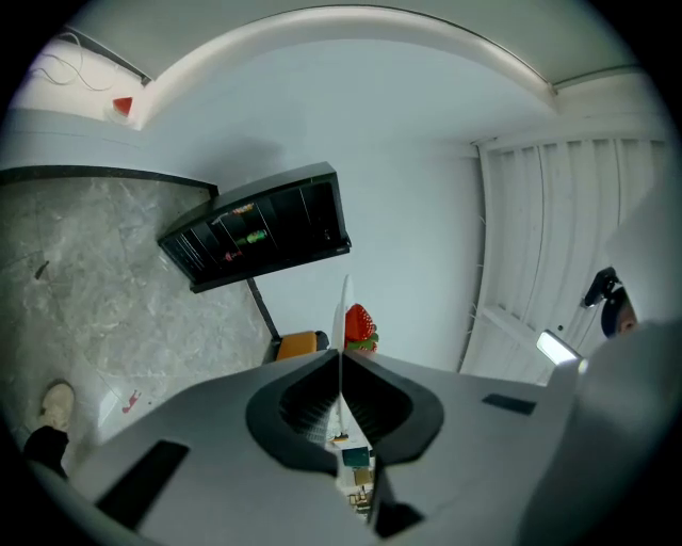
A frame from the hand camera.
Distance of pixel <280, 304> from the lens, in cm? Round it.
157 centimetres

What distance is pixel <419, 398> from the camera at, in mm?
51 millimetres

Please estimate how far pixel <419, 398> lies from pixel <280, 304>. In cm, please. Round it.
168 centimetres

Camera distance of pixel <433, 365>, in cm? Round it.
206 centimetres

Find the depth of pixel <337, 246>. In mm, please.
834 millimetres

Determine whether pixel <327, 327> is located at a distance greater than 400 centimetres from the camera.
nope

